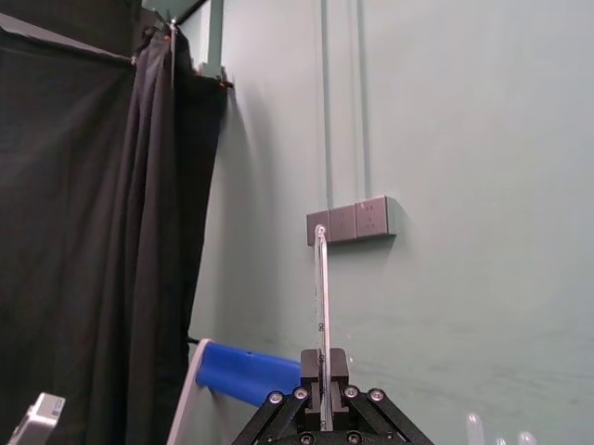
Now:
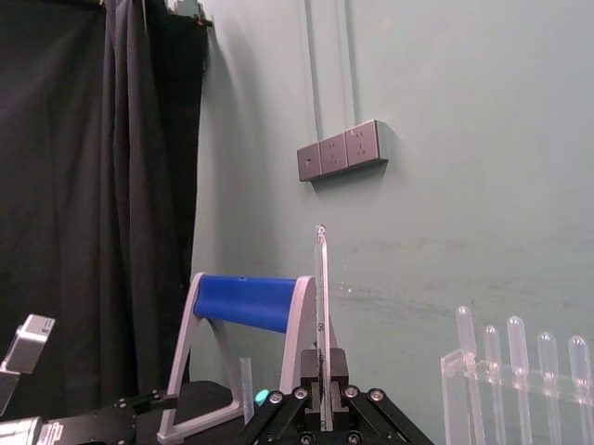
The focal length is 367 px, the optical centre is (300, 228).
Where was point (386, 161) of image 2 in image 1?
[394, 236]
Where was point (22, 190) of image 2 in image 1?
[34, 233]
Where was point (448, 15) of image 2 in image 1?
[458, 108]
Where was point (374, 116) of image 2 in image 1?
[385, 192]
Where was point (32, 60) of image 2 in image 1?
[61, 112]
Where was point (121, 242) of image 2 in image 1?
[124, 292]
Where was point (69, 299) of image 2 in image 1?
[64, 347]
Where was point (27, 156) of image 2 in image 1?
[43, 200]
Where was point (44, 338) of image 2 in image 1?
[53, 422]
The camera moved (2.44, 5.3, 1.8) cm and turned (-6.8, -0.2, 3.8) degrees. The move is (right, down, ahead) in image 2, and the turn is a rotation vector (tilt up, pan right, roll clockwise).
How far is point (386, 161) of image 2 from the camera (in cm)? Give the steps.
Same point in image 1: (394, 236)
Lens distortion: small
Corrected for the turn = (394, 236) rotated by (6.8, 0.2, -3.8) degrees = (395, 186)
Shift in y = 186 - 161 = 25 px
Pixels from centre = 186 - 228 = -42 px
Depth = (focal length * move down - pixels from centre * move ahead) / shift = (367 * 5.3 - (-42) * 1.8) / 25 = (1945.1 - (-75.6)) / 25 = 2020.7 / 25 = 80.8 cm
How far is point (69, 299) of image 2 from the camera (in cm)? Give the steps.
Same point in image 1: (64, 347)
Lens distortion: small
Corrected for the turn = (64, 347) rotated by (6.8, 0.2, -3.8) degrees = (80, 315)
Shift in y = 315 - 299 = 16 px
Pixels from centre = 315 - 228 = 87 px
Depth = (focal length * move down - pixels from centre * move ahead) / shift = (367 * 5.3 - 87 * 1.8) / 16 = (1945.1 - 156.6) / 16 = 1788.5 / 16 = 111.8 cm
